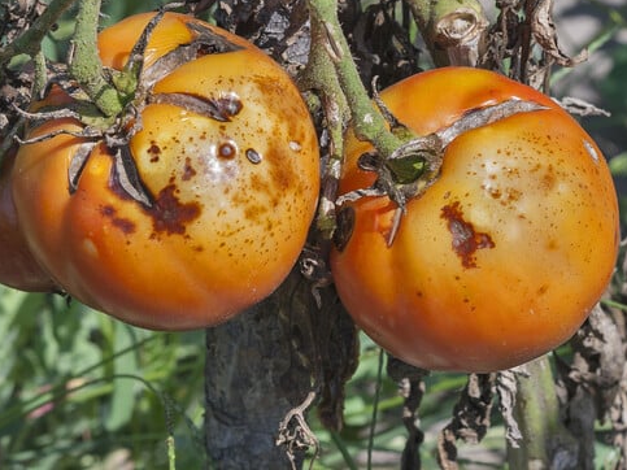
How long is the tomato calyx near (134, 107) at its longest point?

2.1 inches

What's the camera depth reading for the green stem near (329, 11)?

18.9 inches

How far is the tomato near (177, 185) from me, looking through this camera?

18.2 inches

How wide should I open the fingers to get around the tomato near (177, 185)?

3.1 inches

